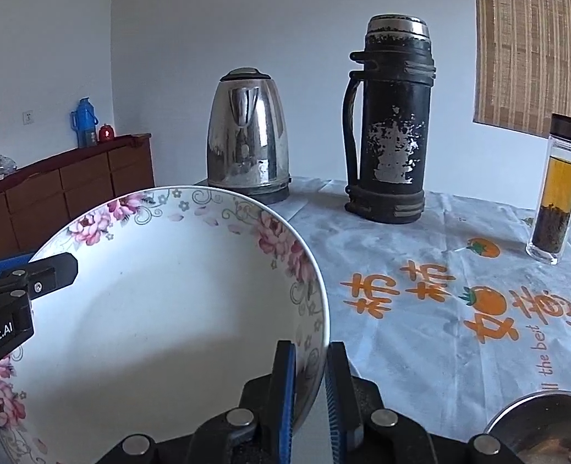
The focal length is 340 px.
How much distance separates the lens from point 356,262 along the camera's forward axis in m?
0.40

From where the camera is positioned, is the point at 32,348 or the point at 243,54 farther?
the point at 243,54

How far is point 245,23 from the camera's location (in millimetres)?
1735

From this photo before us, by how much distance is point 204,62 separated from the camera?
193.7cm

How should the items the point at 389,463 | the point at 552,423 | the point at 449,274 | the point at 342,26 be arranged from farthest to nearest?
the point at 342,26
the point at 449,274
the point at 552,423
the point at 389,463

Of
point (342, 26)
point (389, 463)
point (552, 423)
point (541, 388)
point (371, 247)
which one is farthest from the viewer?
point (342, 26)

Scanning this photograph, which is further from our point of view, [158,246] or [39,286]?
[158,246]

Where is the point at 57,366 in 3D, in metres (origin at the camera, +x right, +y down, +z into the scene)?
(-0.121, 0.066, 0.137)

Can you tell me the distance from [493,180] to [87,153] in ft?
7.93

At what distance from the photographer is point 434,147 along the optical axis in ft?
5.31

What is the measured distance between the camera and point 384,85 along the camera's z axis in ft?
1.47

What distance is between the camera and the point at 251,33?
175.0cm

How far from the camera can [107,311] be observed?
0.17 m

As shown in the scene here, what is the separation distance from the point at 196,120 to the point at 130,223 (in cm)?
213.0

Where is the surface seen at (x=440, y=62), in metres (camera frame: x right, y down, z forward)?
(0.763, -0.879, 1.427)

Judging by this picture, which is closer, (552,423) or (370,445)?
(370,445)

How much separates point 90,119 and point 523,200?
285.8 centimetres

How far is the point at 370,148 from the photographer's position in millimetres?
499

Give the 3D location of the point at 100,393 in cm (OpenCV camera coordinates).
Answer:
(-9.4, 7.7, 13.6)

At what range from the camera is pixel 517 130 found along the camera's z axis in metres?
1.40

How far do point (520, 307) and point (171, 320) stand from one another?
0.34 metres

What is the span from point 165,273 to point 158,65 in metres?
2.41

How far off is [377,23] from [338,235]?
13.02 inches
